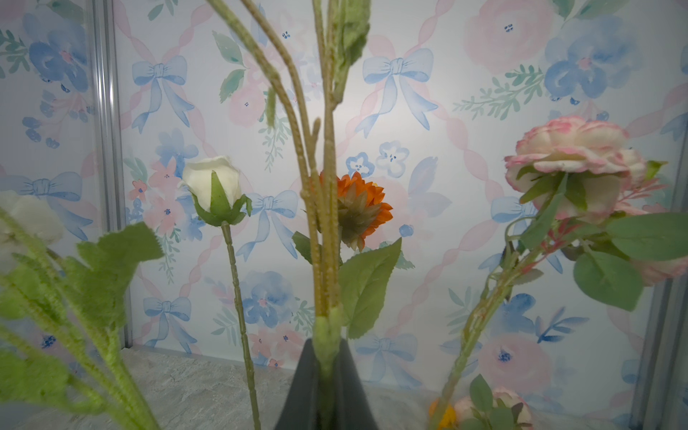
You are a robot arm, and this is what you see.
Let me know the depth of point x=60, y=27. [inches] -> Approximately 19.6 in
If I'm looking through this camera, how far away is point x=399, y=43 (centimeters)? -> Approximately 50.2 cm
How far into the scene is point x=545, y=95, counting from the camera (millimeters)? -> Approximately 467 mm
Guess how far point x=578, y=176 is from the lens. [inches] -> Approximately 6.9 in
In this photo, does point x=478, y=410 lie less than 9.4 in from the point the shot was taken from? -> No
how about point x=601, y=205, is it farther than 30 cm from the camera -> No
